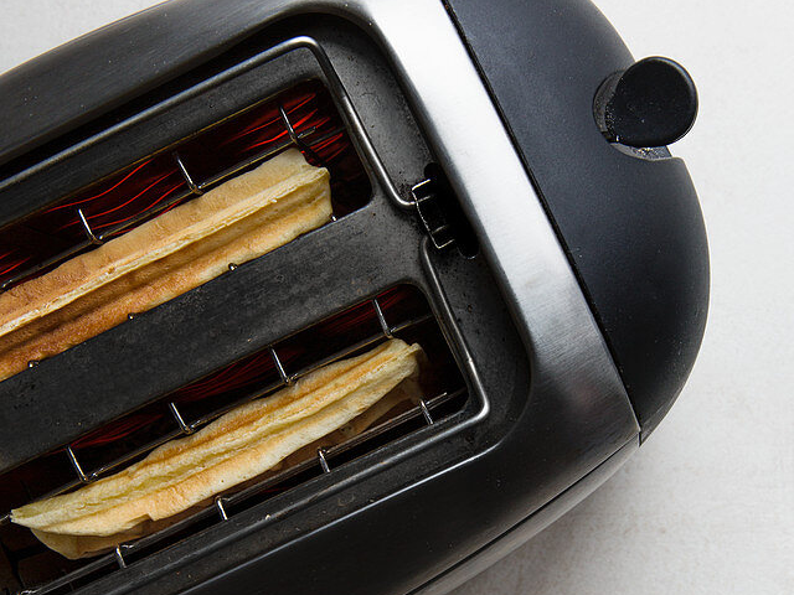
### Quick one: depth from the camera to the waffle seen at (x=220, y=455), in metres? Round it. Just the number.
0.33

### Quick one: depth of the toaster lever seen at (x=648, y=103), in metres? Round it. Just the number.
0.32

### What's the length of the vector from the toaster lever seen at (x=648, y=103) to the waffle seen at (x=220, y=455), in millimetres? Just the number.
134

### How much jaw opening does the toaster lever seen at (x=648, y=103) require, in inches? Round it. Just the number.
1

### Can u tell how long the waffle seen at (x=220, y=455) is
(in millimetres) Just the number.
103

